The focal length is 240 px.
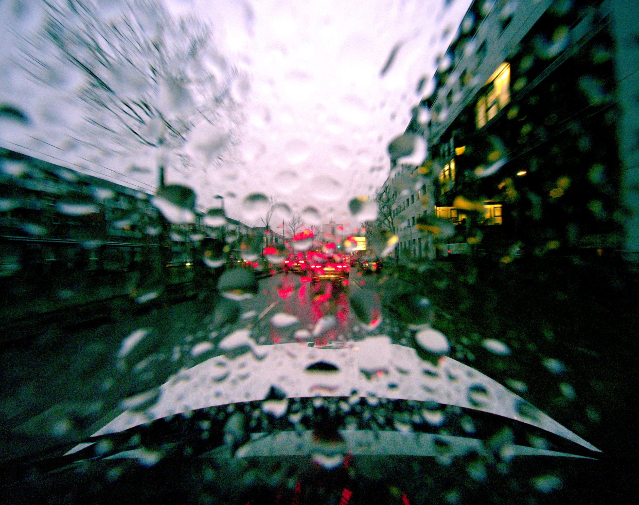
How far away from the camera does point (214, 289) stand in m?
10.7

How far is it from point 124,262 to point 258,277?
43.6ft

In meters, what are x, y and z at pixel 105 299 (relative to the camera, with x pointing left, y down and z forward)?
(5.93, 1.30, 6.49)

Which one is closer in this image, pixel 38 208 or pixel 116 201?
pixel 38 208

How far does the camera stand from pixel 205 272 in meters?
11.3

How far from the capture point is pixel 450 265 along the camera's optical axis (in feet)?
60.4

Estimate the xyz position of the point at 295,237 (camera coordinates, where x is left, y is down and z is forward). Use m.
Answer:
(4.22, -2.05, 35.13)

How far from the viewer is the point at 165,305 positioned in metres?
7.52

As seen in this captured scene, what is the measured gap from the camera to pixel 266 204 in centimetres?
2492

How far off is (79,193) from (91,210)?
9.91 feet

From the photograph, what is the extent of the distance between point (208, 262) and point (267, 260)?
8.71 meters

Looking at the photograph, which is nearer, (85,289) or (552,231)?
(85,289)

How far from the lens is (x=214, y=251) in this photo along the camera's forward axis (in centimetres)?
1236

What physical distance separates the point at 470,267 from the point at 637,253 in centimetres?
622

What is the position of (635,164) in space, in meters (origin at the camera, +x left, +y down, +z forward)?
(-11.90, -3.27, 9.13)

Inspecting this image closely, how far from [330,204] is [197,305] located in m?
40.1

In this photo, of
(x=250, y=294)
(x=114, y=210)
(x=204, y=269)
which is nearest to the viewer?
(x=250, y=294)

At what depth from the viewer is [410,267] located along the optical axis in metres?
18.7

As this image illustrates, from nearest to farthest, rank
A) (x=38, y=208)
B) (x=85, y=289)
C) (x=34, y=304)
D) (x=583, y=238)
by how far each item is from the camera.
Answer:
(x=34, y=304) < (x=85, y=289) < (x=583, y=238) < (x=38, y=208)

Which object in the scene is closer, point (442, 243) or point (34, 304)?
point (34, 304)

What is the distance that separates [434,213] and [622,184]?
2043 cm

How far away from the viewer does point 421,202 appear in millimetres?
33536

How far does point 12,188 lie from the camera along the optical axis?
31131 mm
